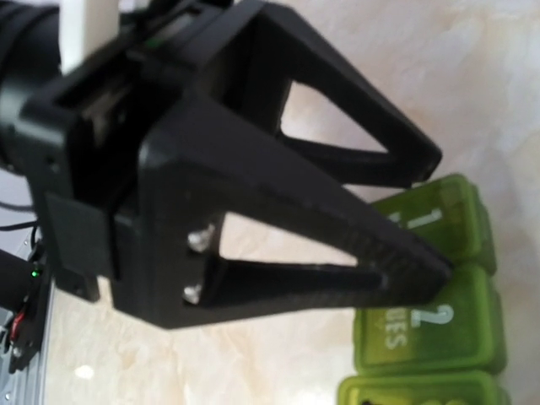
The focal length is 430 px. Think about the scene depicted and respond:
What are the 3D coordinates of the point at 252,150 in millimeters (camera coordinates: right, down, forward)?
(-3, -10, 86)

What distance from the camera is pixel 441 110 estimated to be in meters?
0.171

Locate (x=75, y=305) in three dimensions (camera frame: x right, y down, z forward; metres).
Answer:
(-0.173, 0.094, 0.366)

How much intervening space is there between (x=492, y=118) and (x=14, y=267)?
0.480m

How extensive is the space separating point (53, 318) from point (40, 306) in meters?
0.035

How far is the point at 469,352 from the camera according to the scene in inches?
3.80

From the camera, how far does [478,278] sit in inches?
4.12

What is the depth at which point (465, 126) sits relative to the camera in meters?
0.158

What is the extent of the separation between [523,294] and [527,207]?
29 mm

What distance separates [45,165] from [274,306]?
6.6cm

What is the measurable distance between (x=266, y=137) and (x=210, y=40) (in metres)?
0.038

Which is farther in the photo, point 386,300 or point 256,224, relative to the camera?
point 256,224

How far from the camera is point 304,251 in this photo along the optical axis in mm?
192

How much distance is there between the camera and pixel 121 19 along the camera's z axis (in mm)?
107

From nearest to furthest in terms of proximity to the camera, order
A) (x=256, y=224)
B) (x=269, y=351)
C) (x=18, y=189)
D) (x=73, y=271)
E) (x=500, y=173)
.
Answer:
(x=73, y=271)
(x=500, y=173)
(x=269, y=351)
(x=256, y=224)
(x=18, y=189)

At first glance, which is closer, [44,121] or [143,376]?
[44,121]

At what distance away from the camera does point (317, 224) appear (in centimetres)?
9.0

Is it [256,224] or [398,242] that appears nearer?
[398,242]

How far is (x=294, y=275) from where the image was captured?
0.114 m

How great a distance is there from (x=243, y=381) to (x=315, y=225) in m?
0.117

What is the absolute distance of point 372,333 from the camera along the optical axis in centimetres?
11.9

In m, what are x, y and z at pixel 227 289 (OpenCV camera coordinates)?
(-0.010, 0.023, 0.114)

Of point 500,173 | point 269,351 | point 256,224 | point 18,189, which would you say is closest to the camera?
point 500,173
